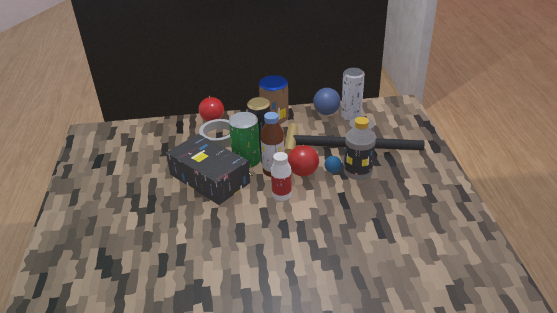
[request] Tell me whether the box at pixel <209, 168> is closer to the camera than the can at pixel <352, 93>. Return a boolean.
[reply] true
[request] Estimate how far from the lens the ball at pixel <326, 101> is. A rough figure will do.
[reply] 1.4 meters
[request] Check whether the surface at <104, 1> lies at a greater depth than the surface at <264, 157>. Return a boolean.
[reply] true
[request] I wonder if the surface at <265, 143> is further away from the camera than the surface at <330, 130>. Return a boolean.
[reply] false
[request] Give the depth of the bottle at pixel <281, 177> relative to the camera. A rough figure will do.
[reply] 1.1 meters
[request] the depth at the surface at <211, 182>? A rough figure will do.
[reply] 1.1 meters
